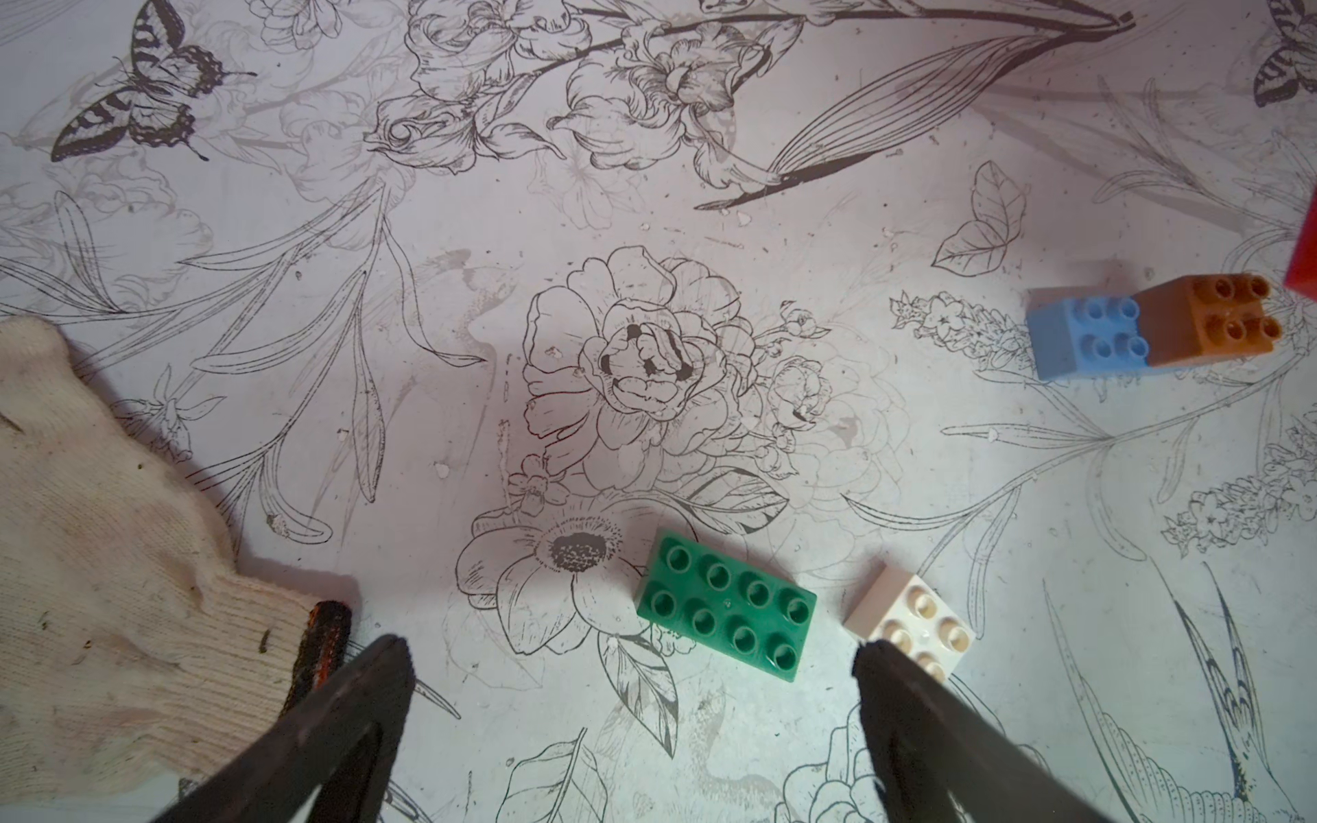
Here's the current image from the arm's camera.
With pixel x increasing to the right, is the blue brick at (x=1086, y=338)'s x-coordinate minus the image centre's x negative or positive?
Positive.
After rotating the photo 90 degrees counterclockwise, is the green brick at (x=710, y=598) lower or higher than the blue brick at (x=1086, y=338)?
Lower.
